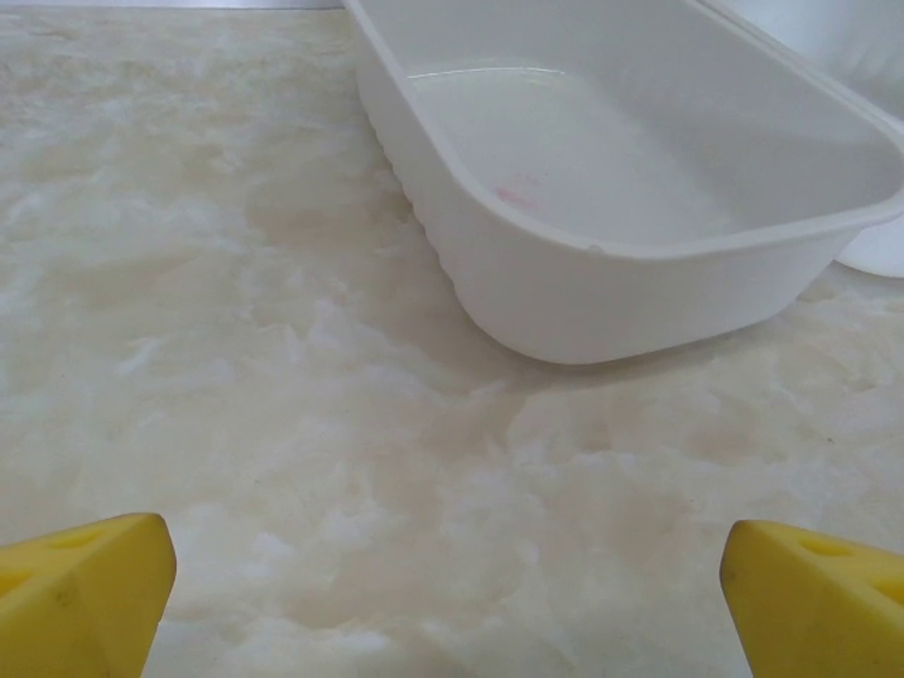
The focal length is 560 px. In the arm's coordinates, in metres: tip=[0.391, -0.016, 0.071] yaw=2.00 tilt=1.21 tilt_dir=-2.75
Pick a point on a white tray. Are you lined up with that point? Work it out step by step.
White tray: at (632, 182)
Spot straight below the gripper: (423, 641)
Gap right in the image ≈ 0.094 m
Gap up in the image ≈ 0.201 m
Image right, in the arm's axes = (cos(yaw), sin(yaw)) = (cos(2.00), sin(2.00)) = (-0.416, 0.909)
Image up, in the arm's axes = (-sin(yaw), cos(yaw)) = (-0.909, -0.416)
Move = gap right · image right + gap up · image up = 0.094 · (-0.416, 0.909) + 0.201 · (-0.909, -0.416) = (-0.222, 0.002) m
Target = tip + move = (0.391, -0.016) + (-0.222, 0.002) = (0.169, -0.014) m
Length of the move = √((-0.222)² + 0.002²) = 0.222 m
Lined up (within 0.02 m)? 0.222 ≥ 0.02, so no
